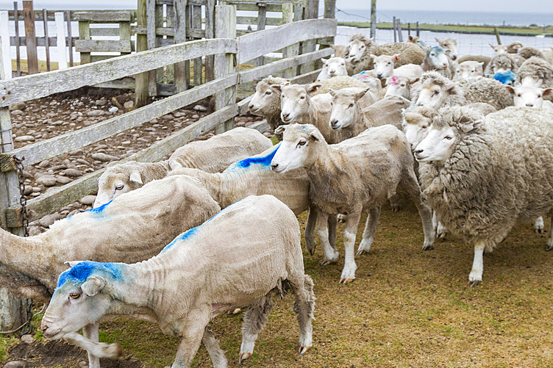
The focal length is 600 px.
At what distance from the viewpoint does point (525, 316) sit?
5.41m

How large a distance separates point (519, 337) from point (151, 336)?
314cm

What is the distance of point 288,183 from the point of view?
6.13 m

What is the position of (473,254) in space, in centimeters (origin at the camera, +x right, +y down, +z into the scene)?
(225, 81, 680)

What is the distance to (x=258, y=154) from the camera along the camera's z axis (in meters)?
6.91

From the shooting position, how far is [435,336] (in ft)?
16.8

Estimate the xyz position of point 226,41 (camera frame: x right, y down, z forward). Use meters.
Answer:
(-0.72, -2.03, 8.59)

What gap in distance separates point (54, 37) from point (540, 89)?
12250 mm

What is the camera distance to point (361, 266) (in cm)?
658

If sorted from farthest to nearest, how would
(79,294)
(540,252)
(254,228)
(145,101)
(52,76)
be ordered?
(145,101) > (540,252) > (52,76) > (254,228) > (79,294)

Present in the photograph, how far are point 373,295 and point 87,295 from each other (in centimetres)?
309

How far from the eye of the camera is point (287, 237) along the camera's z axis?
180 inches

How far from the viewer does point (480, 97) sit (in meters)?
8.49

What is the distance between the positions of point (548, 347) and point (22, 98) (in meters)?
4.75

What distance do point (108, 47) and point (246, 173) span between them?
8.04m

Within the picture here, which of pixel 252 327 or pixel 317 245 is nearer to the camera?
pixel 252 327

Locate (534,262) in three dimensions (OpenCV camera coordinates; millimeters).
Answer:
(2860, 874, 6581)

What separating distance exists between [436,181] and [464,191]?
306mm

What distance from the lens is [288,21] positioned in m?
12.8

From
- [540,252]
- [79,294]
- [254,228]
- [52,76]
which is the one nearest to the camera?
[79,294]

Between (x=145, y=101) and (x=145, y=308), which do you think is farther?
(x=145, y=101)

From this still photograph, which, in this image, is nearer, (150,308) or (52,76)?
(150,308)

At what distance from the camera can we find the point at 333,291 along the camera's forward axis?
599 centimetres
